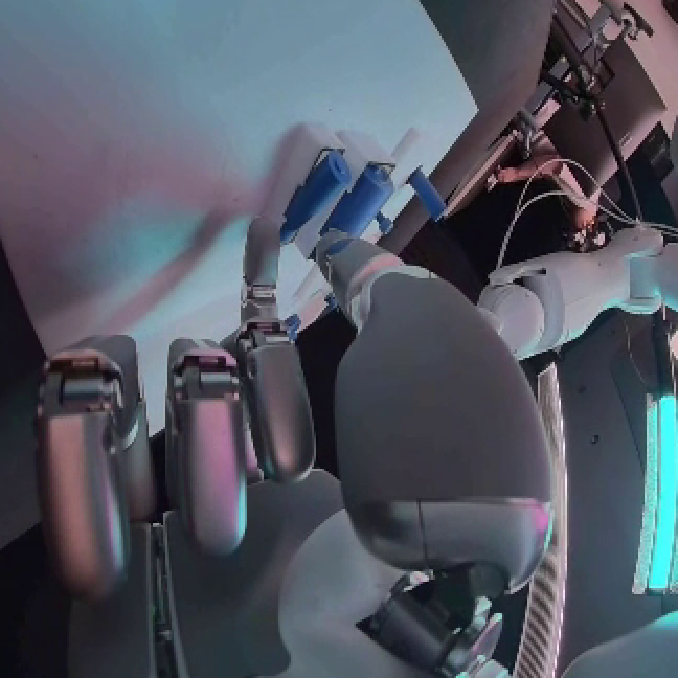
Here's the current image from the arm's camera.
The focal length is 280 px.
- distance from camera to the spot at column 279, row 114: 0.090 meters
- distance from camera to the spot at column 557, row 285: 0.335 meters
- distance from camera to the spot at column 222, row 266: 0.142 meters
- distance from camera to the spot at column 308, row 181: 0.113 meters
- distance from camera to the spot at column 128, row 208: 0.070 meters
